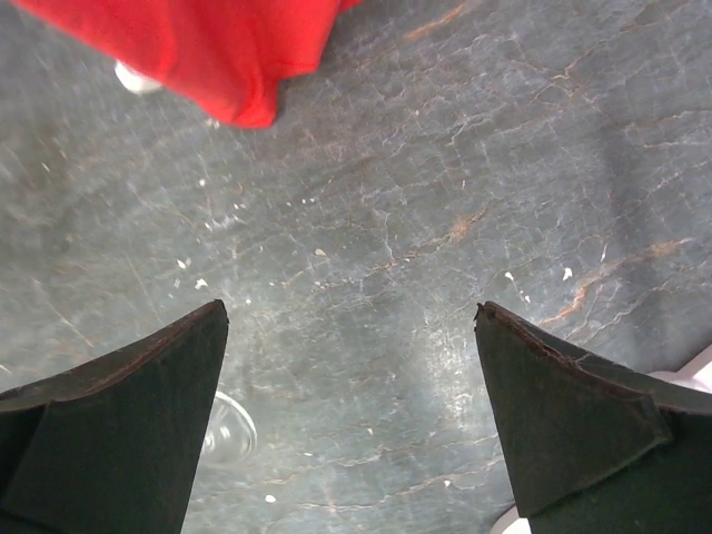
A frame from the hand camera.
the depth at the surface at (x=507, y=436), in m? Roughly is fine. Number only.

0.12

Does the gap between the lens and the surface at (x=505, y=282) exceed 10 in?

Yes.

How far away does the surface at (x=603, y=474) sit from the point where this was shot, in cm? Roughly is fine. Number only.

8

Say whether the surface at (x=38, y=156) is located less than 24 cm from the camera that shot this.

No.

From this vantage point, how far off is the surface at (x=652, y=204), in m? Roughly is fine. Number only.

0.35

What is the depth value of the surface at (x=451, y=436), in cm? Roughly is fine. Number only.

37

